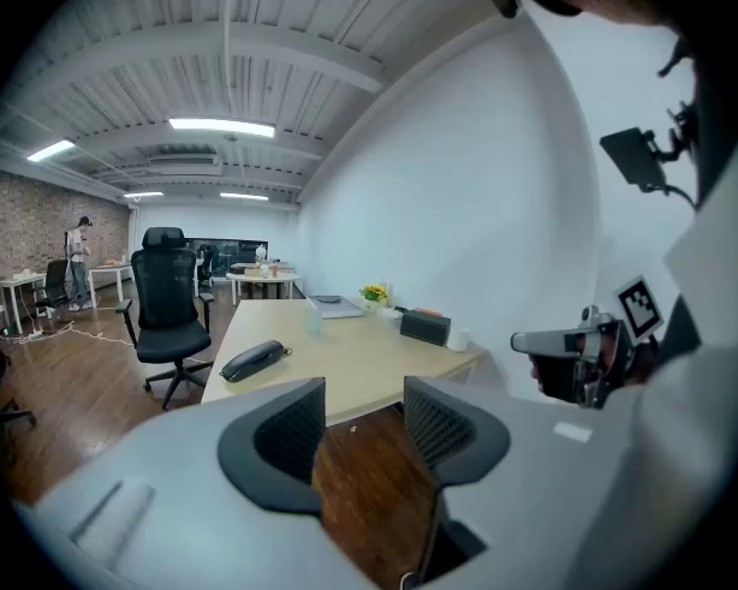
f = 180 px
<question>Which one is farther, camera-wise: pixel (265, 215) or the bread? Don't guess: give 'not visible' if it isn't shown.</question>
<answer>not visible</answer>
<question>Give a pixel on the telephone, and its distance along the optical axis in metres. Don't guess: give 'not visible' if it isn't shown.</question>
<answer>(253, 358), 0.41 meters</answer>
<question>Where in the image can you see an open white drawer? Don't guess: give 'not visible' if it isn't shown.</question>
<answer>not visible</answer>
